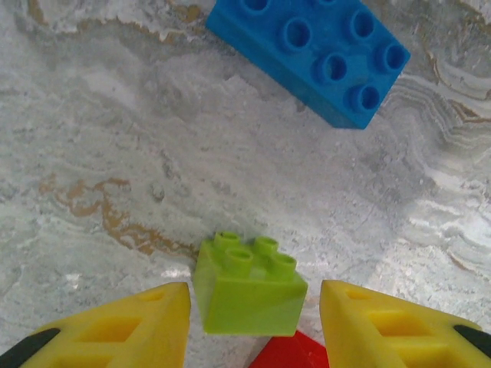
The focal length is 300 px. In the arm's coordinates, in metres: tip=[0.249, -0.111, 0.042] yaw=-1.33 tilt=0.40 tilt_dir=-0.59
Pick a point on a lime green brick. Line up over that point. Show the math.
Lime green brick: pixel (249, 287)
Where the gripper would land: (252, 296)
Gap right in the image ≈ 0.000 m
Gap up in the image ≈ 0.002 m
Image right, in the arm's axes = (cos(yaw), sin(yaw)) = (cos(-1.33), sin(-1.33)) = (0.238, -0.971)
Image up, in the arm's axes = (-sin(yaw), cos(yaw)) = (0.971, 0.238)
Move = gap right × image right + gap up × image up = 0.000 × (0.238, -0.971) + 0.002 × (0.971, 0.238) = (0.002, 0.000) m
Goal = tip + move = (0.249, -0.111) + (0.002, 0.000) = (0.251, -0.111) m
Length of the move = √(0.002² + 0.000²) = 0.002 m
Lined up already (within 0.02 m)? 0.002 < 0.02, so yes
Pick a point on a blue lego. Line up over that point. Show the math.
Blue lego: pixel (327, 50)
Where the gripper would land: (252, 296)
Gap right in the image ≈ 0.028 m
Gap up in the image ≈ 0.075 m
Image right, in the arm's axes = (cos(yaw), sin(yaw)) = (cos(-1.33), sin(-1.33)) = (0.238, -0.971)
Image up, in the arm's axes = (-sin(yaw), cos(yaw)) = (0.971, 0.238)
Move = gap right × image right + gap up × image up = 0.028 × (0.238, -0.971) + 0.075 × (0.971, 0.238) = (0.079, -0.009) m
Goal = tip + move = (0.249, -0.111) + (0.079, -0.009) = (0.328, -0.120) m
Length of the move = √(0.079² + (-0.009)²) = 0.080 m
Lined up already (within 0.02 m)? 0.080 ≥ 0.02, so no
